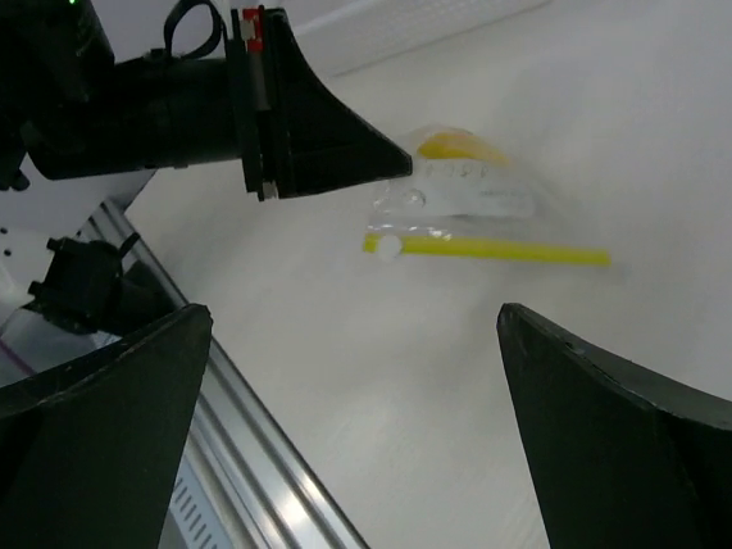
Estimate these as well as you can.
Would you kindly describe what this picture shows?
A clear plastic bag with a yellow strip along one edge lies on a white surface, with dark gripper fingers in the foreground and a black robotic arm reaching in from the upper left.
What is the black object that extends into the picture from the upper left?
It is a robotic arm with a tapered black end.
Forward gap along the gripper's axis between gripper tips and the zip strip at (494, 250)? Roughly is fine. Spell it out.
Five inches
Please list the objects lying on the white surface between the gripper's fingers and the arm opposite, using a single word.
Bag
